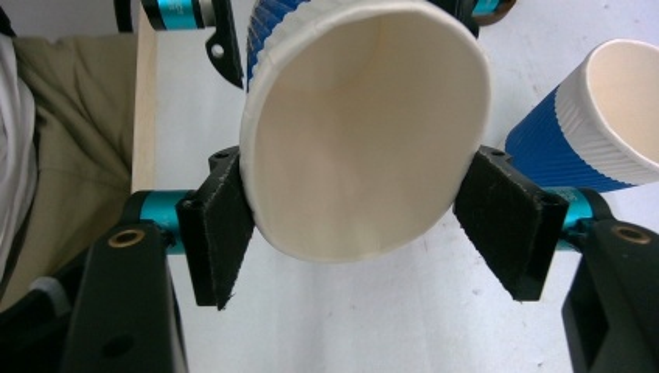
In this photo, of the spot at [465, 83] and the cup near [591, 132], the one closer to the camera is the spot at [465, 83].
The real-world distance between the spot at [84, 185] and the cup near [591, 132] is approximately 13.8in.
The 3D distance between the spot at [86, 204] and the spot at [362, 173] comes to 10.0in.
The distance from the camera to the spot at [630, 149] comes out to 6.1in.
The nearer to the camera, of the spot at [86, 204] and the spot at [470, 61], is the spot at [470, 61].
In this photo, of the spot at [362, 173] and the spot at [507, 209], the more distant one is the spot at [362, 173].
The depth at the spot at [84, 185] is 10.9in.
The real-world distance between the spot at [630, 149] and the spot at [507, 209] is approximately 4.7in.
